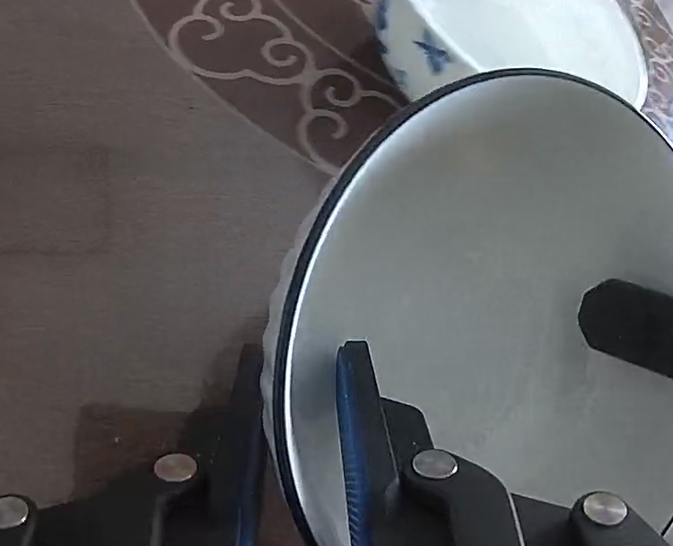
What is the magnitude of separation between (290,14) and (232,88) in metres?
0.047

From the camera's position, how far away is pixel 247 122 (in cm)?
18.2

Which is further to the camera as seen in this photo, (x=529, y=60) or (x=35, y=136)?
(x=529, y=60)

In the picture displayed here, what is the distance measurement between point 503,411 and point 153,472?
0.089m

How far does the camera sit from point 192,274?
16.0 cm

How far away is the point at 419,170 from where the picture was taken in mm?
119

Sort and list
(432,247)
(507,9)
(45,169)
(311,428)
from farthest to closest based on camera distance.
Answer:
(507,9) > (45,169) > (432,247) > (311,428)

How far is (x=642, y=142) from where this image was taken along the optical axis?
0.113 metres

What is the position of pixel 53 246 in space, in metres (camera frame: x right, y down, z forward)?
(-0.084, -0.007, 0.149)

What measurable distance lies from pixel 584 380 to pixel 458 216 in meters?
0.056

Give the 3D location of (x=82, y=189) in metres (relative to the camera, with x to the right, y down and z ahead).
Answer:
(-0.078, -0.025, 0.157)

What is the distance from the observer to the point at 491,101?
0.113 meters

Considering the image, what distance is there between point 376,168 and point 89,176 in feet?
0.323

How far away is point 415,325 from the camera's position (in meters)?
0.129

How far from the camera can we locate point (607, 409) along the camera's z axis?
13.1 centimetres

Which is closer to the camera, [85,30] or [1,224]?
[1,224]

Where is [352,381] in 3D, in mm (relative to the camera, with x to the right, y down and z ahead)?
(3, 21, 103)

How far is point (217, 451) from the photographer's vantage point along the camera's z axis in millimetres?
83

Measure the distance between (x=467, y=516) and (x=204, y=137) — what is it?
14.6 cm

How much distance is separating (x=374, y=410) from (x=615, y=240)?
3.06 inches

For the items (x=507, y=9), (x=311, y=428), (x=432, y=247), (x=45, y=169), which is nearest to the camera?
(x=311, y=428)

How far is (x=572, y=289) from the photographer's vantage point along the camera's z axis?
0.436ft

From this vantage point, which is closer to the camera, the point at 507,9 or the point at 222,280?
the point at 222,280
